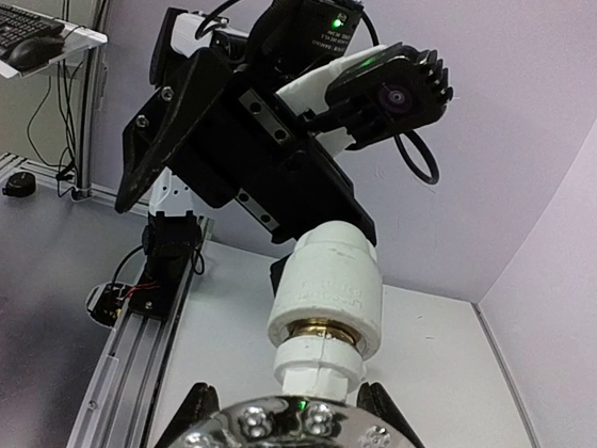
the point at column 366, row 392 vs the point at column 307, row 25 farther: The point at column 307, row 25.
the point at column 215, row 385 vs the point at column 499, row 314 farther: The point at column 499, row 314.
the point at column 277, row 179 vs the point at column 431, row 415 farther: The point at column 431, row 415.
the point at column 17, row 172 depth estimate: 0.659 m.
est. distance the point at column 17, row 172 to the point at column 499, row 314: 1.232 m.
measured distance the point at column 215, row 385 to the point at column 431, row 415: 0.381 m.
